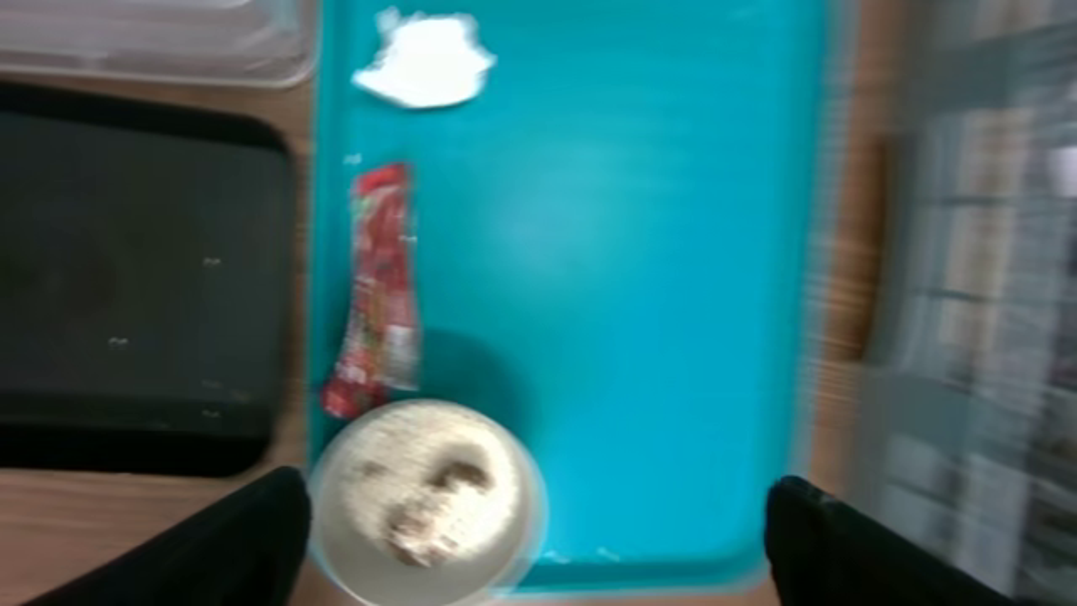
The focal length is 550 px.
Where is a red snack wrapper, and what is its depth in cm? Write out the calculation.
Position in the image: (379, 352)
Endpoints: (366, 410), (401, 163)
Span in pixels = √((401 − 366)² + (410 − 163)²) = 249 px
Actual span ≈ 13.6 cm
Depth = focal length × actual span ÷ span in pixels = 550 × 13.6 ÷ 249 = 30.0 cm
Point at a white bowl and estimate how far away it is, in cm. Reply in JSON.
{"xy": [379, 579], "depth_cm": 30.2}
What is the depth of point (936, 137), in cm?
31.7
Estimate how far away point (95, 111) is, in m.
0.287
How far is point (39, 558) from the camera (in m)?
0.306
